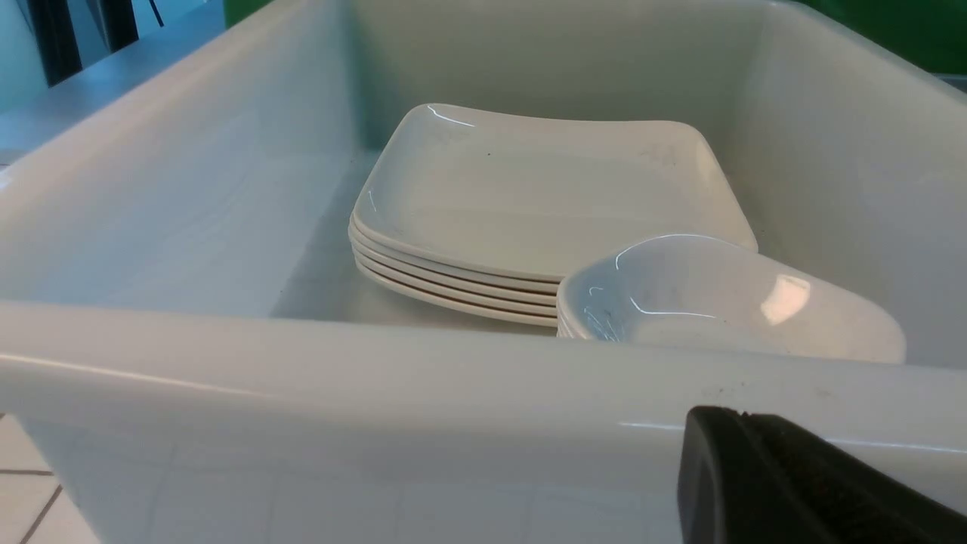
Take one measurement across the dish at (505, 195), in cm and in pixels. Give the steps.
True span: about 23.8 cm
Edge pixels: (366, 183), (741, 211)
Span in pixels = sqrt((741 - 366)^2 + (211 - 183)^2) = 376 px
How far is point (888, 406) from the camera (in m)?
0.132
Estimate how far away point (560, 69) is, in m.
0.576
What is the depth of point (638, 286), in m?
0.315
